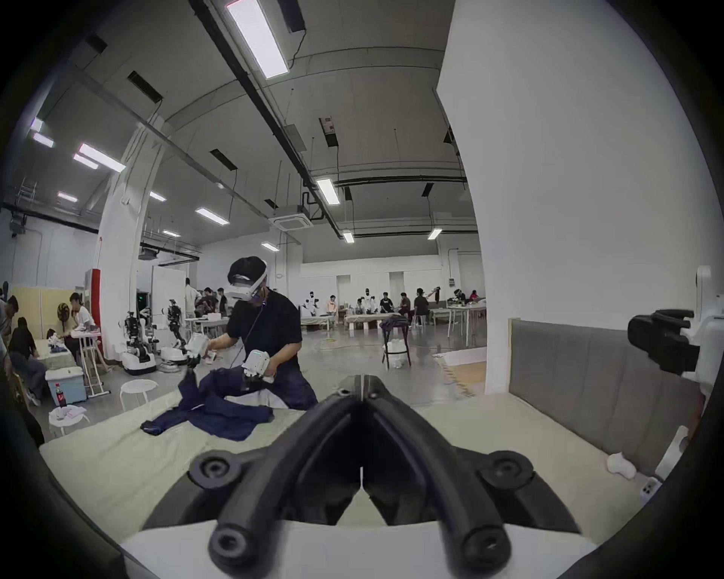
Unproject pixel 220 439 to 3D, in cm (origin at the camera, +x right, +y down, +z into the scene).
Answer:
(-54.8, 57.6, 57.4)

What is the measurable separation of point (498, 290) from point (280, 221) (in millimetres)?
5598

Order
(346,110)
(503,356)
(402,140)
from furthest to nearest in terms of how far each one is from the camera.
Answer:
(402,140), (346,110), (503,356)

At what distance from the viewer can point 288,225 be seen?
18.882 ft

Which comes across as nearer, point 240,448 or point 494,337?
point 240,448

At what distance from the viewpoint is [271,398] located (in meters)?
1.089

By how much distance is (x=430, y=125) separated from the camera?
13.978ft

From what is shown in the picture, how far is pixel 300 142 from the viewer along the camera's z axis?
467.5 cm

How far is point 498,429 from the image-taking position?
1.902 feet

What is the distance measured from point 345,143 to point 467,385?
603.7 cm

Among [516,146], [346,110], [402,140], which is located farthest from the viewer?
[402,140]

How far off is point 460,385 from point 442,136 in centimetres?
593.6

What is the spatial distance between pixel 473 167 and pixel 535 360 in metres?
1.376

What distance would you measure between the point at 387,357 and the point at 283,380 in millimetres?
2133

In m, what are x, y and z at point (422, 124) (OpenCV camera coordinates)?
(1.517, -4.218, 4.249)

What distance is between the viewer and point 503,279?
114.3 centimetres

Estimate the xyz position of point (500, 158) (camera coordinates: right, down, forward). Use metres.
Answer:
(0.831, -0.795, 0.958)

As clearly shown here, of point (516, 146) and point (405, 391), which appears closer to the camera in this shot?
point (516, 146)

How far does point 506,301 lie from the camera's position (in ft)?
3.698

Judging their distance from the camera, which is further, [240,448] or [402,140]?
[402,140]

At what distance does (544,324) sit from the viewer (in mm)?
651

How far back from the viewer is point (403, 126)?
4.356m

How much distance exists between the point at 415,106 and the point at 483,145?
4203mm
